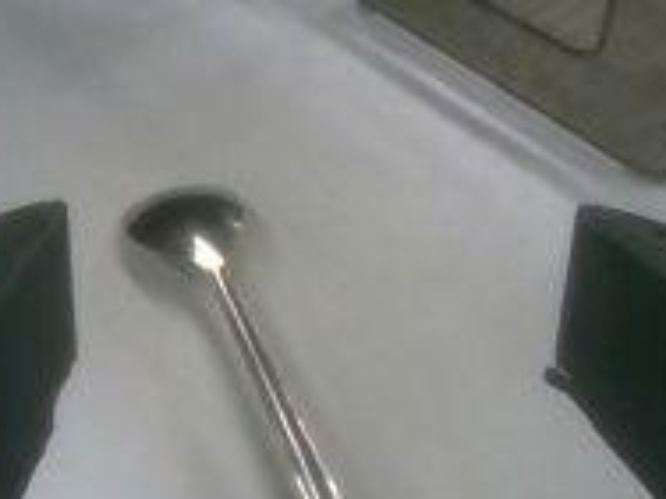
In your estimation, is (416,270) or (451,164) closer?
(416,270)

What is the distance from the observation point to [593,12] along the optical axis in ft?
1.030

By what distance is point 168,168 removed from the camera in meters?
0.263

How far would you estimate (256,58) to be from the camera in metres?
0.302

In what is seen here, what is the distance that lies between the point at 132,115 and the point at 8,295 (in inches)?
8.68

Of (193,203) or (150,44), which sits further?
(150,44)

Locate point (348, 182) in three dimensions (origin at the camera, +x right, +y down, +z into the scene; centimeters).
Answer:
(0.5, -2.3, 25.9)

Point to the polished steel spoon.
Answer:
(242, 320)

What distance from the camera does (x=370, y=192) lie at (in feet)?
0.840

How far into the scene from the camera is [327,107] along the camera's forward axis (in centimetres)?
28.3

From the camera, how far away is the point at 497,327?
0.223m

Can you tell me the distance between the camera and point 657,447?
89 millimetres

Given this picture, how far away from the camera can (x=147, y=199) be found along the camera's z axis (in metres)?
0.250

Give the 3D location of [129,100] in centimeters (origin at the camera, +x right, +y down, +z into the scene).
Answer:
(-7.8, -5.7, 28.7)

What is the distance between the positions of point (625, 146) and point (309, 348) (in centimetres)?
12.3

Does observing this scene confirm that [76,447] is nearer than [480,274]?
Yes

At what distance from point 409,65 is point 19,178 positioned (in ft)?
0.498

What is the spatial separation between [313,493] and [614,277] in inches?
4.51
